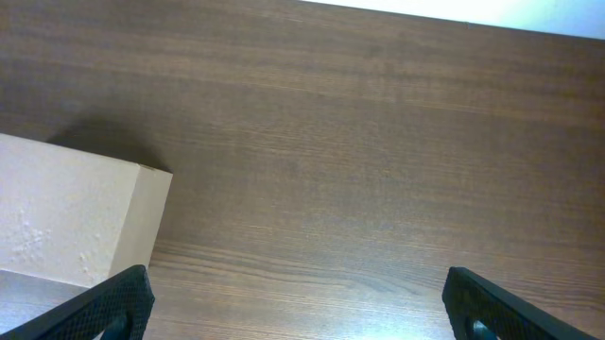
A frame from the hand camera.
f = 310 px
**Question:** Check whether the spot at (136, 231) lies at a greater depth than the spot at (290, 262). Yes or no?
**Answer:** No.

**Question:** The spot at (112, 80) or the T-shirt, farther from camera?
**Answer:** Not found.

**Question:** Does this frame include the container? Yes or no?
**Answer:** Yes.

**Question:** Length of the straight line joining the spot at (489, 49) and the spot at (290, 279)?
**Answer:** Approx. 47 centimeters.

